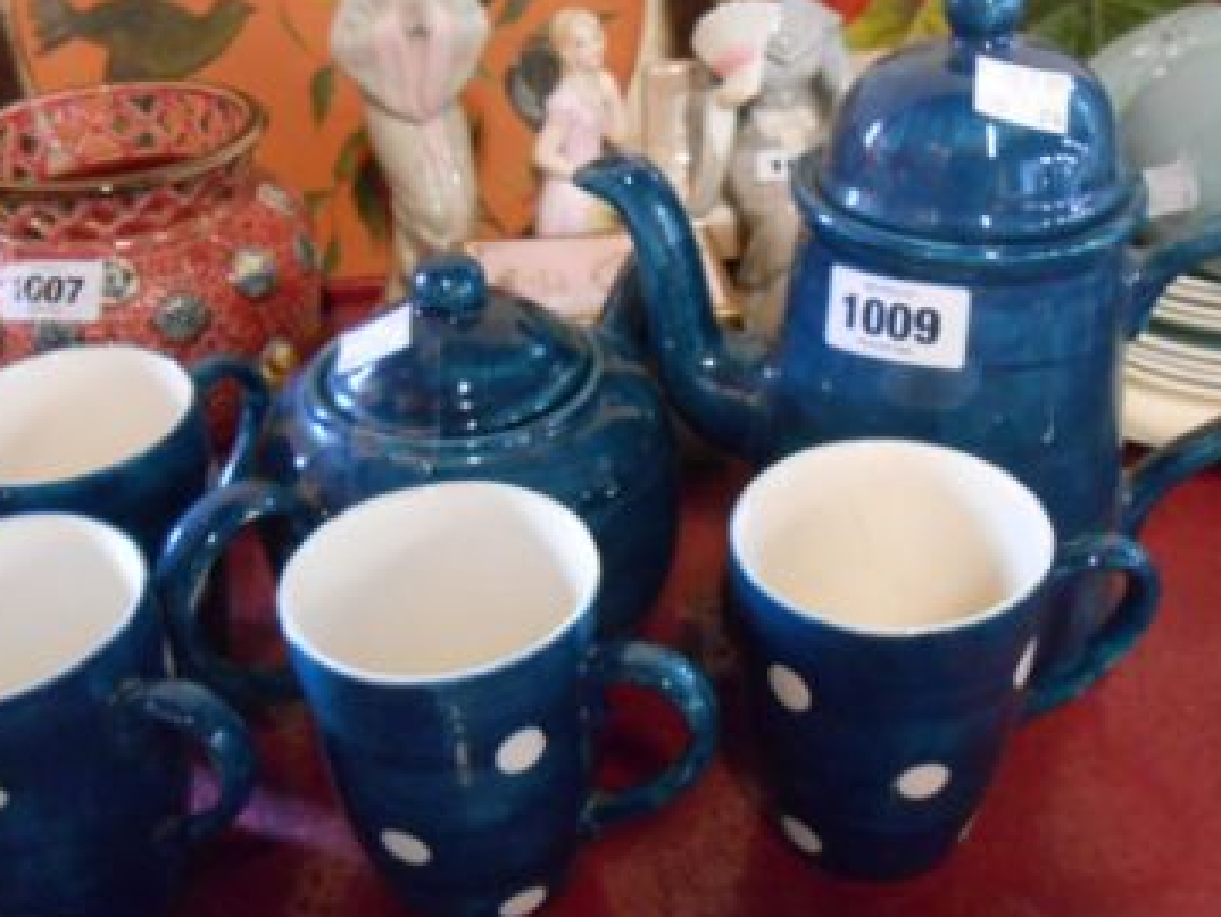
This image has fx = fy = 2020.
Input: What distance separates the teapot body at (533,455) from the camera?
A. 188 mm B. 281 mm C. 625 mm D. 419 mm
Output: C
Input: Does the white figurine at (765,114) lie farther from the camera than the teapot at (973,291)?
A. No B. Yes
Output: B
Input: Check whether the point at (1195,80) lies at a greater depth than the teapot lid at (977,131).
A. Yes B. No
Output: A
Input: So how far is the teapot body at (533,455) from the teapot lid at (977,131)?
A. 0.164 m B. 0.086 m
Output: A
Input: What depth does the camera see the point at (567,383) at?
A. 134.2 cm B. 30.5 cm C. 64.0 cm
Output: C
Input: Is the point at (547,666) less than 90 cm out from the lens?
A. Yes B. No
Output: A
